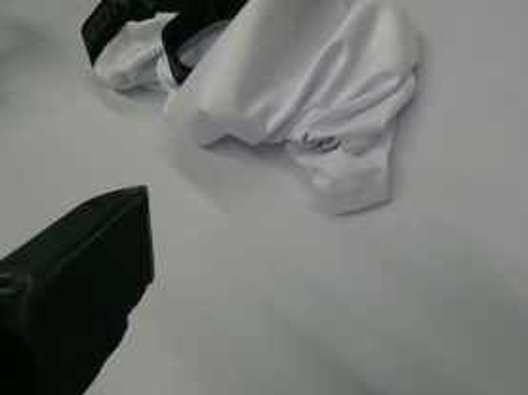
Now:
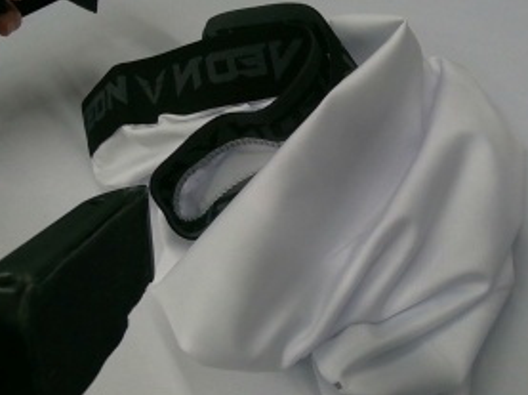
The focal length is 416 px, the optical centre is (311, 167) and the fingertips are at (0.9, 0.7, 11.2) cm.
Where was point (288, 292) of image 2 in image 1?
[266, 87]
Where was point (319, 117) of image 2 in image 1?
out of view
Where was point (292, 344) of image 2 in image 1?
[272, 118]
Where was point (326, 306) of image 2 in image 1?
[292, 96]
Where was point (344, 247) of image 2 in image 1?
[301, 68]
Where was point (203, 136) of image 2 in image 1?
[195, 11]
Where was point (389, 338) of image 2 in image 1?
[337, 109]
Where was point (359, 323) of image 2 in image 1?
[315, 107]
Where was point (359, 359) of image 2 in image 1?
[317, 122]
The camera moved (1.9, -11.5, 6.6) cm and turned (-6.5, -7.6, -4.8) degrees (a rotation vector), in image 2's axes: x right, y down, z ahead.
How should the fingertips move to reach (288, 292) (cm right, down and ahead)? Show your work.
Same point in image 1: (266, 87)
Lens distortion: small
Without the rotation = (266, 87) rotated by (6.5, 7.6, 4.8) degrees = (330, 36)
Disparity in y = 36 - 292 = -256 px
Pixels from centre = 36 - 167 = -131 px
Depth = (focal length * move down - pixels from centre * move ahead) / disparity = (416 * (-11.5) - (-131) * 6.6) / (-256) = (-4784 - (-864.6)) / (-256) = -3919.4 / (-256) = 15.3 cm
Right of the camera = (x - centre x) * depth / focal length = (288 - 311) * 15.3 / 416 = -0.8 cm
Down from the camera = (y - centre y) * depth / focal length = (292 - 167) * 15.3 / 416 = 4.6 cm
Offset = (right, down, depth) - fingertips = (-0.8, 4.6, 15.3) - (0.9, 0.7, 11.2) = (-1.7, 3.9, 4.1) cm
Between the fingers? no
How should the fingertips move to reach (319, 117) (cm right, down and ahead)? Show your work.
Same point in image 1: out of view, so can't triangulate
Depth by eye: about 15.3 cm
Right of the camera = (x - centre x) * depth / focal length = (319 - 311) * 15.3 / 416 = 0.3 cm
Down from the camera = (y - centre y) * depth / focal length = (117 - 167) * 15.3 / 416 = -1.8 cm
Offset = (right, down, depth) - fingertips = (0.3, -1.8, 15.3) - (0.9, 0.7, 11.2) = (-0.6, -2.5, 4.1) cm
Between the fingers? no
